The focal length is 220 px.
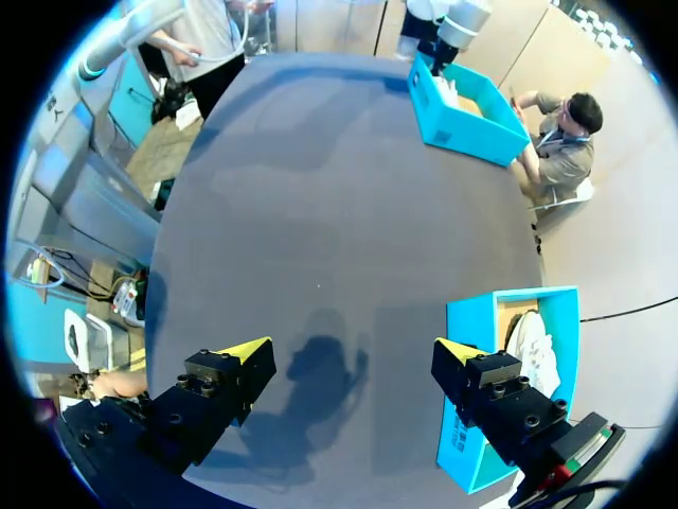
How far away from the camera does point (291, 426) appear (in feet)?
1.021

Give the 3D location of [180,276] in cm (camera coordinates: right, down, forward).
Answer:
(-35.5, 3.1, 35.7)

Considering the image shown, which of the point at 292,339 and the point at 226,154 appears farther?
the point at 226,154

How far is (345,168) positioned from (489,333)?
1.384 ft

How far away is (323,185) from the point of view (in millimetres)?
443

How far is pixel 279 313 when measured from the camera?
1.203ft

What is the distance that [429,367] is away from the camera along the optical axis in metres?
0.368

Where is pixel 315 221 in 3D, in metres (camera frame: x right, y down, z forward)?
(-0.074, -0.076, 0.419)

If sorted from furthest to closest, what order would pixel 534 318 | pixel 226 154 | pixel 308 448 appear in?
pixel 226 154, pixel 534 318, pixel 308 448

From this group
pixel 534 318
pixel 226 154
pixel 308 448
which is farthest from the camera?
pixel 226 154

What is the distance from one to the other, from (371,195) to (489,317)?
32.2cm

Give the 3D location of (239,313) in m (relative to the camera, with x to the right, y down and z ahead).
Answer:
(-0.205, 0.094, 0.357)

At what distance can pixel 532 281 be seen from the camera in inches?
17.61

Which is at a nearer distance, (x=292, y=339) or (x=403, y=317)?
(x=292, y=339)

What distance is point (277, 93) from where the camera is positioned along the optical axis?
0.523 m

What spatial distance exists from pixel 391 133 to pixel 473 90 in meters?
0.497

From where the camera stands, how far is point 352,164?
1.524ft

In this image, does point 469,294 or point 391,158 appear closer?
point 469,294

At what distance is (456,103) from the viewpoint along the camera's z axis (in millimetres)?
478

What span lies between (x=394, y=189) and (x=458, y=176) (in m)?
0.191

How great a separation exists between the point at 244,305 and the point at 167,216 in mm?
304

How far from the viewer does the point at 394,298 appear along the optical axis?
1.301 ft

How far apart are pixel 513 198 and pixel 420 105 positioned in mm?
384
